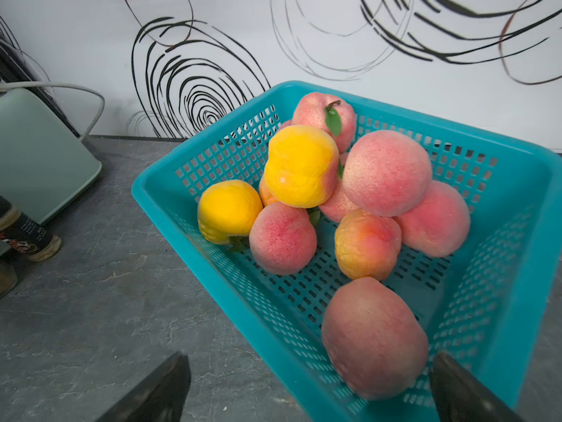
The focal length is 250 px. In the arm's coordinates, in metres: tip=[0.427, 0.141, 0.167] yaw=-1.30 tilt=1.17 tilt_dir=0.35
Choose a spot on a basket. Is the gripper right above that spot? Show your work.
Basket: pixel (535, 212)
Where the gripper would land: (338, 378)
Offset right in the picture ≈ 0.158 m
Offset up in the picture ≈ 0.093 m
Picture right, in the arm's axes = (cos(yaw), sin(yaw)) = (cos(-1.30), sin(-1.30)) = (0.267, -0.964)
Picture up, in the arm's axes = (-sin(yaw), cos(yaw)) = (0.964, 0.267)
Move = offset right × picture right + offset up × picture up = 0.158 × (0.267, -0.964) + 0.093 × (0.964, 0.267) = (0.132, -0.127) m
New position = tip + move = (0.427, 0.141) + (0.132, -0.127) = (0.559, 0.014) m
Distance to move = √(0.132² + (-0.127)²) = 0.183 m
Lined up (within 0.02 m)? 0.183 ≥ 0.02, so no
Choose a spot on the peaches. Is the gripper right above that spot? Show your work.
Peaches: pixel (386, 173)
Where the gripper would land: (338, 378)
Offset right in the picture ≈ 0.050 m
Offset up in the picture ≈ 0.117 m
Picture right, in the arm's axes = (cos(yaw), sin(yaw)) = (cos(-1.30), sin(-1.30)) = (0.267, -0.964)
Picture up, in the arm's axes = (-sin(yaw), cos(yaw)) = (0.964, 0.267)
Move = offset right × picture right + offset up × picture up = 0.050 × (0.267, -0.964) + 0.117 × (0.964, 0.267) = (0.126, -0.017) m
New position = tip + move = (0.427, 0.141) + (0.126, -0.017) = (0.553, 0.124) m
Distance to move = √(0.126² + (-0.017)²) = 0.127 m
Lined up (within 0.02 m)? 0.127 ≥ 0.02, so no
